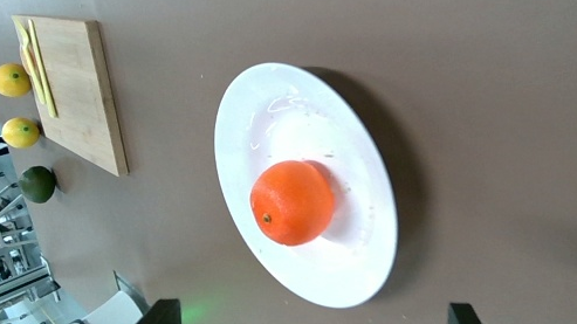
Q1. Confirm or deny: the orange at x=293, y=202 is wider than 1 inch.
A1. Yep.

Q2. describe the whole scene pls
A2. The camera is looking at a brownish-grey tabletop, with the image turned on its side. A white plate holding an orange fruit is near the middle, and a wooden board with utensils on it, two yellow fruits and a dark green one are off to the left. Some metallic and white items show in the lower left corner, beyond the table.

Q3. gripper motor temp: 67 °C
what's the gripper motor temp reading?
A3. 67 °C

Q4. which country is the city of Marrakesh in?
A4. Morocco

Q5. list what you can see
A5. A white plate, an orange fruit, a wooden board, some light-coloured utensils, two yellow fruits and a dark green fruit.

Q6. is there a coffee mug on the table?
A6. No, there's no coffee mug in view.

